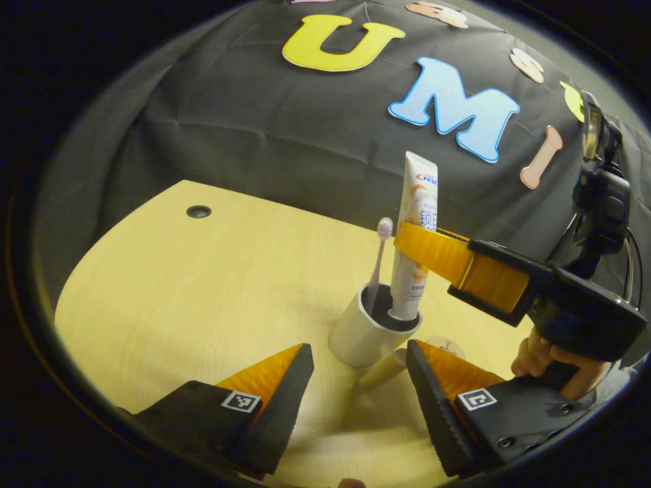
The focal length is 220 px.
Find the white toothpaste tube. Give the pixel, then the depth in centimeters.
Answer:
(416, 203), 16.4 centimeters

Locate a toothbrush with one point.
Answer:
(380, 257)

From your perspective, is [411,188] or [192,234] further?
[192,234]

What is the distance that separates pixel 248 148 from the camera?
0.550 m

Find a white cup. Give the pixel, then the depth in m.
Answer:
(363, 332), 0.210 m

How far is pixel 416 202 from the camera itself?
0.164 m

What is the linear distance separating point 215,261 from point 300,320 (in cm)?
18.5

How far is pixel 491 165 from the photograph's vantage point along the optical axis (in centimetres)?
50.6

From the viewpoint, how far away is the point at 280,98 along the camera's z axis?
1.497 ft

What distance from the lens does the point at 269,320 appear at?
280 mm

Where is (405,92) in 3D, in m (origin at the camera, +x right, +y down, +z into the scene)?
(0.195, -0.474, 0.422)

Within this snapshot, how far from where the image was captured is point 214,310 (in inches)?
10.24

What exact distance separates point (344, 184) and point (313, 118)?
23.6cm

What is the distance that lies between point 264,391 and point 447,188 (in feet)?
2.306

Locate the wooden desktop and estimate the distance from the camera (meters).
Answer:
[190,298], 0.260 meters

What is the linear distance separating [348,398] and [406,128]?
0.675 m

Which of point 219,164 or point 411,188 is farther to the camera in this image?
point 219,164

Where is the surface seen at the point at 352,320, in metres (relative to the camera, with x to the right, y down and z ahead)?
(0.028, 0.095, 0.223)

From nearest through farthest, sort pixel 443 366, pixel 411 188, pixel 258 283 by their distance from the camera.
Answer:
1. pixel 443 366
2. pixel 411 188
3. pixel 258 283

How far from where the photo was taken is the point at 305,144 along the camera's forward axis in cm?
54.1

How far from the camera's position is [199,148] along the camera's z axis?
540 mm
